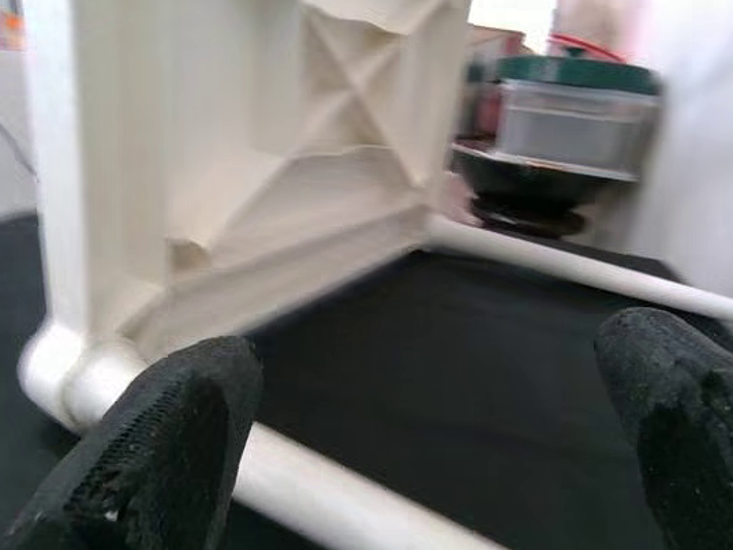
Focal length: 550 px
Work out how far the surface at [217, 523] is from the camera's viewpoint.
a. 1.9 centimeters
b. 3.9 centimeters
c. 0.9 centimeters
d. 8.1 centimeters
d
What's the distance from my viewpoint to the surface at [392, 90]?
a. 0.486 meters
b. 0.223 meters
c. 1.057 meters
a
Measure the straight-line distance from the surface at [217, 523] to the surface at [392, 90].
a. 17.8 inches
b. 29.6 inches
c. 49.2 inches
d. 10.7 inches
a
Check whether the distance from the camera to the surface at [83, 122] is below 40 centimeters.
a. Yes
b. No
a
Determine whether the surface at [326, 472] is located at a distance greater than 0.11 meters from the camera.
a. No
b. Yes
b
